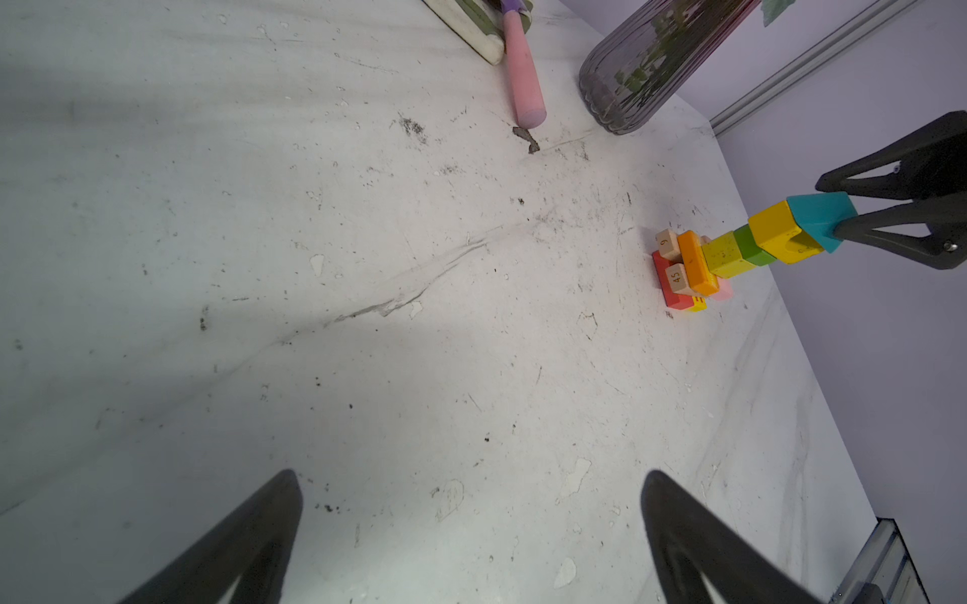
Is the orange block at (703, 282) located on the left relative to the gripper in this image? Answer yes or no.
no
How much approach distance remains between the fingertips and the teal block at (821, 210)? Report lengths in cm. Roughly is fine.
21
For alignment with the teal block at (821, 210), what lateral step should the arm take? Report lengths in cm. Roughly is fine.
right by 28
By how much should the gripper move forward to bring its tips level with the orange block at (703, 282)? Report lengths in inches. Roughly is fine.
9
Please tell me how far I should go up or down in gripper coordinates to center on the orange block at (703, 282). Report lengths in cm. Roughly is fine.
down by 5
